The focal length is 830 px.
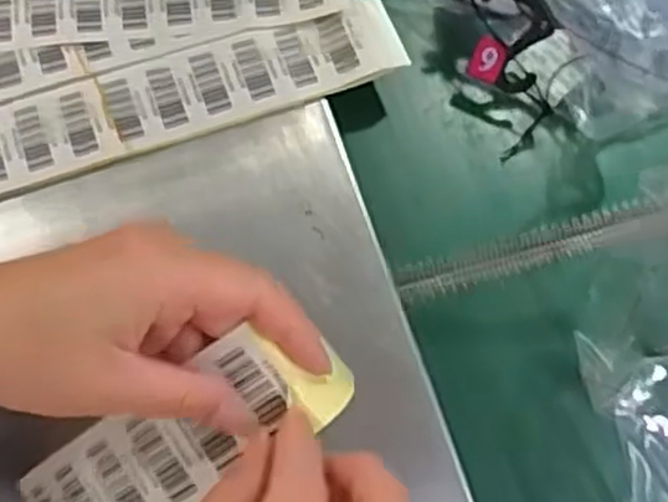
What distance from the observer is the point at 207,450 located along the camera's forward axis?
321 mm

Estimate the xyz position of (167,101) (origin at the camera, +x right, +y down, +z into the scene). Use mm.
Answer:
(-92, -83, 455)

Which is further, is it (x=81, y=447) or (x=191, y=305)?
(x=81, y=447)

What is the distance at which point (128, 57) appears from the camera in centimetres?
46.0

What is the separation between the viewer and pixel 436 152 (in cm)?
49.0

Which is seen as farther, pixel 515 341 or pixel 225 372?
pixel 515 341

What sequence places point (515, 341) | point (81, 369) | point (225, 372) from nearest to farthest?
point (81, 369), point (225, 372), point (515, 341)

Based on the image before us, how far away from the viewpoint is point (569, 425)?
44.2cm

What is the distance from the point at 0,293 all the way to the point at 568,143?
335 mm

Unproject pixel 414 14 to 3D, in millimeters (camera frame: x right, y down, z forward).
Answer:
(49, -147, 522)

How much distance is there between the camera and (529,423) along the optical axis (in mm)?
441

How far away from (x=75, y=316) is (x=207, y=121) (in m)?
0.20

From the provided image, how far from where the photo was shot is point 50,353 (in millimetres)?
286

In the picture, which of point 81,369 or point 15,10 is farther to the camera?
point 15,10

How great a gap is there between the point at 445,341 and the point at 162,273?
0.21 m

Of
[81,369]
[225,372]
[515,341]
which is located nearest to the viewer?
[81,369]

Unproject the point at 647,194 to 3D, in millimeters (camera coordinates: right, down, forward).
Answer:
(174, -31, 475)

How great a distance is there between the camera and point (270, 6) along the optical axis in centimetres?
47.9

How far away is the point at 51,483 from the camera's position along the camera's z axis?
0.35 m

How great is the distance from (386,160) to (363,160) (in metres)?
0.01

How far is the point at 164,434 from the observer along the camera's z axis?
0.32 m

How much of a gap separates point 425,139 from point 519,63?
0.228 feet

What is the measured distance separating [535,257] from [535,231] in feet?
0.05
